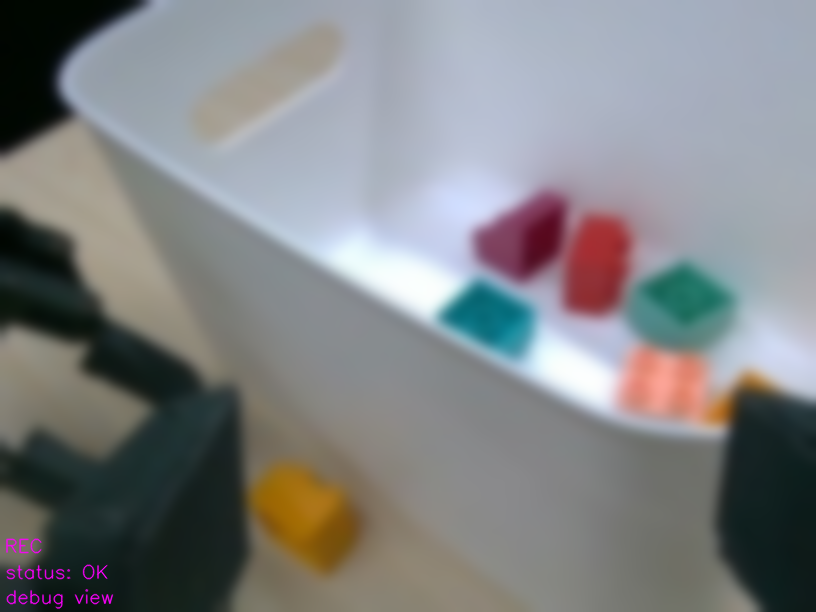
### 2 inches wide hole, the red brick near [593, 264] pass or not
Yes

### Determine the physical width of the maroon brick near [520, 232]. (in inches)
1.6

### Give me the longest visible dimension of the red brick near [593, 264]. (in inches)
1.7

